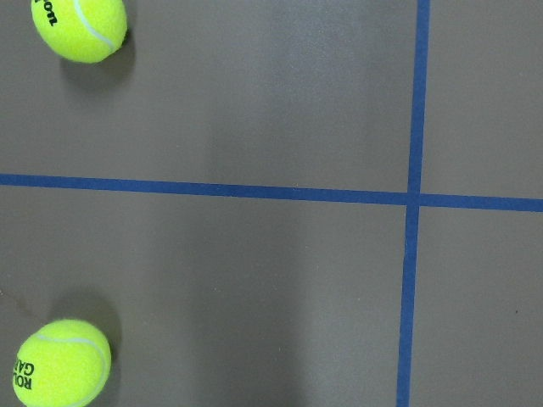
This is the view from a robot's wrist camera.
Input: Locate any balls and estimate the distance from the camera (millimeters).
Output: (61, 361), 279 millimeters
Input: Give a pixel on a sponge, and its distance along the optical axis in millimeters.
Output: not in frame
